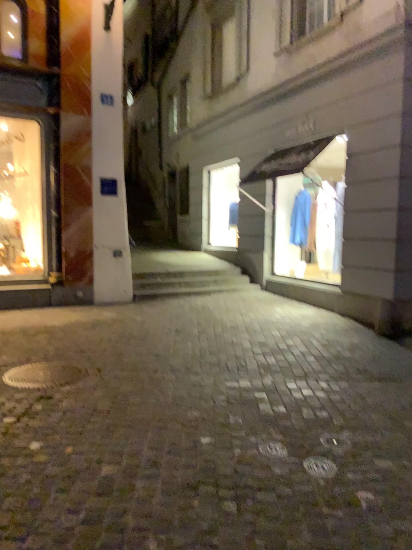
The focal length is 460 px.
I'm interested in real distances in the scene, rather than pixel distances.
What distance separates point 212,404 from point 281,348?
1.72 m

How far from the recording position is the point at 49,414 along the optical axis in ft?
10.1

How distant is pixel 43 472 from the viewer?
238cm

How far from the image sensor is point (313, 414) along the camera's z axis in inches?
124

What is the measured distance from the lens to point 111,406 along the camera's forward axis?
3227 mm

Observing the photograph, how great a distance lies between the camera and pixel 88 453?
2.57 metres

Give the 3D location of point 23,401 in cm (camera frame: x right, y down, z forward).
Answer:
(-131, 96, 329)

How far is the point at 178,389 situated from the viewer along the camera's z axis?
3.58 meters

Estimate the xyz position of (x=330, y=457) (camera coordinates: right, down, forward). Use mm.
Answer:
(706, 1061, 2568)

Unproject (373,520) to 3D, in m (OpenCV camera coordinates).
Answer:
(0.75, 1.12, 2.05)

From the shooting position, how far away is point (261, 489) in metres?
2.26

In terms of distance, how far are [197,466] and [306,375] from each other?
5.76 feet

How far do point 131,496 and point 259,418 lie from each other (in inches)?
44.4

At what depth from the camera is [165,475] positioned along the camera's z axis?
7.81 feet

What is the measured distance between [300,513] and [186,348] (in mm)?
2753

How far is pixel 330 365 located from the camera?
4277 millimetres
